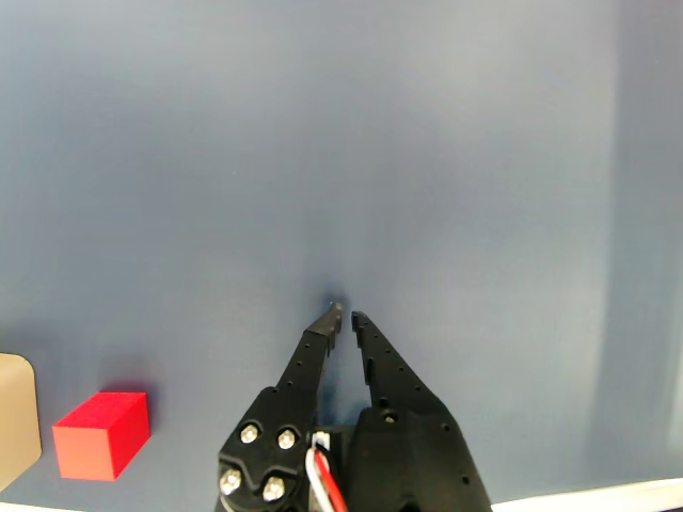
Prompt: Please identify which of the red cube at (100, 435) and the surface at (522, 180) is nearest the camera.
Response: the red cube at (100, 435)

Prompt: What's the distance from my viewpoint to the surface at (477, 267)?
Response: 16.7 cm

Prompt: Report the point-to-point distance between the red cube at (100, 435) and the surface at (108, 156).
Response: 14.9 cm

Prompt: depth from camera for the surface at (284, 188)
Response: 15.9 cm

